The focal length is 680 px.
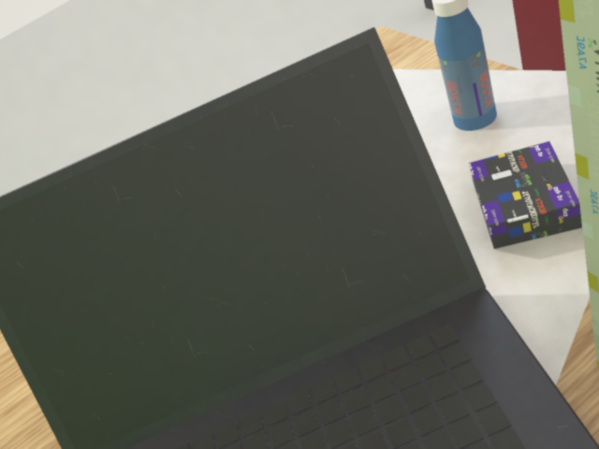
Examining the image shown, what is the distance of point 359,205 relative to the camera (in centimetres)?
49.6

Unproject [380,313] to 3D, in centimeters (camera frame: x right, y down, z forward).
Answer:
(6.1, 6.7, 50.4)

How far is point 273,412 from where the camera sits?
0.486 m

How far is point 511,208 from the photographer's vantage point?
0.534m

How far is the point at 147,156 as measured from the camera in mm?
489

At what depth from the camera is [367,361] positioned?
19.32 inches

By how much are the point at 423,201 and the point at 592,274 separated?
0.146 meters

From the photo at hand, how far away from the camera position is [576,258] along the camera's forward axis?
51.0cm

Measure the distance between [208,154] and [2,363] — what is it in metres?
0.330

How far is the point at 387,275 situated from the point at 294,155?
11.2cm

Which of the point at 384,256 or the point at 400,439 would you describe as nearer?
the point at 400,439

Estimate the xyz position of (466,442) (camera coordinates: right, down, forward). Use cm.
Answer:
(10.4, 13.6, 41.9)

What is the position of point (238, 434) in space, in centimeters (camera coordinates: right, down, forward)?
(-4.4, 15.0, 48.3)

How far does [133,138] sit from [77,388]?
0.621ft

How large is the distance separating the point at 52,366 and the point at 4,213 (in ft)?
0.384

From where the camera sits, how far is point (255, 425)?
0.484m

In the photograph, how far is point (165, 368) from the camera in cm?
50.4

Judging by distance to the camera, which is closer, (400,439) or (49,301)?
(400,439)

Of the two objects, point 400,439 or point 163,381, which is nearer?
point 400,439

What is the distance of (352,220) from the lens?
0.497 metres

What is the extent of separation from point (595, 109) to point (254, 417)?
0.316 metres
